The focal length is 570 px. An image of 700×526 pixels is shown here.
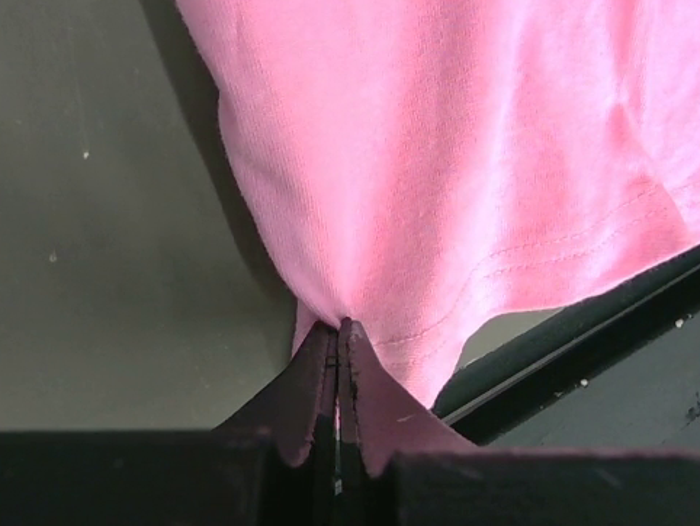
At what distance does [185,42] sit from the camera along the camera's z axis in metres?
0.111

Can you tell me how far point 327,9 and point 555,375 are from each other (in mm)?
166

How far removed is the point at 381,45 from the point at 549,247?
3.19 inches

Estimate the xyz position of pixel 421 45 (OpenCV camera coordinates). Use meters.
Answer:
(0.017, -0.050, 0.131)

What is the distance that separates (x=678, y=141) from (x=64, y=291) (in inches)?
7.21

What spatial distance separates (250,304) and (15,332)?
0.172ft

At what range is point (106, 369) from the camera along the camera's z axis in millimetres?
131

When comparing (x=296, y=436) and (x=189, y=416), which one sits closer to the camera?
(x=296, y=436)

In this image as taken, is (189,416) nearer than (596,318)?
Yes

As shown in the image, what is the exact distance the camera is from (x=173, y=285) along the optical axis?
13.1cm

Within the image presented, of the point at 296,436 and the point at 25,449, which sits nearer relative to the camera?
the point at 25,449

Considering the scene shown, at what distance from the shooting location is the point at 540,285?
0.173 m

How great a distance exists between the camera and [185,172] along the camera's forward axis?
121 millimetres

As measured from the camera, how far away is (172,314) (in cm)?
13.4

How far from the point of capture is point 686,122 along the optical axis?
0.181 meters

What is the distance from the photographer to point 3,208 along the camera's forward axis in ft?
0.353

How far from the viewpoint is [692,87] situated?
0.177 metres

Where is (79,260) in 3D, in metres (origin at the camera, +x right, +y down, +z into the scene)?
(-0.058, 0.000, 0.118)

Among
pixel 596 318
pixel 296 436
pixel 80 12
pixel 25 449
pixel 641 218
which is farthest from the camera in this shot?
pixel 596 318

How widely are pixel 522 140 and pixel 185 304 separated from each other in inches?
3.86

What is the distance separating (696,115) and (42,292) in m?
0.194

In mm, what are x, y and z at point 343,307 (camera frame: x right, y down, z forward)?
(-2, 11, 142)

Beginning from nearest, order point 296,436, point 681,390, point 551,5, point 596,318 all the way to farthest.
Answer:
point 296,436, point 551,5, point 596,318, point 681,390
